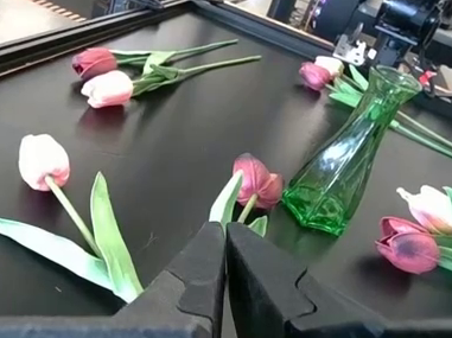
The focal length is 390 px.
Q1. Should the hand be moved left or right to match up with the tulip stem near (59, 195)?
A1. Left

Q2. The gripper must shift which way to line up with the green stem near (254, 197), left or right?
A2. Right

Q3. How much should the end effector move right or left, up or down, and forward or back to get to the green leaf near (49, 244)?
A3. Left by 0.093 meters, down by 0.061 meters, forward by 0.097 meters

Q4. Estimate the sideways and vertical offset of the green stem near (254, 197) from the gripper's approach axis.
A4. Right by 0.037 meters, down by 0.062 meters

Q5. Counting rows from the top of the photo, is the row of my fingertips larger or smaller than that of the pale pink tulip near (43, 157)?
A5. Larger

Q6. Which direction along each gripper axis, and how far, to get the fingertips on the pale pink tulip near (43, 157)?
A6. Left by 0.108 meters, down by 0.023 meters, forward by 0.145 meters

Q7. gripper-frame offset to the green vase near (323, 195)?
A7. Right by 0.091 meters, down by 0.063 meters, forward by 0.175 meters

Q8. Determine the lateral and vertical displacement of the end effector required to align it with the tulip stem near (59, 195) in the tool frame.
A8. Left by 0.096 meters, down by 0.045 meters

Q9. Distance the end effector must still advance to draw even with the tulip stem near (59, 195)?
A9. 0.133 meters

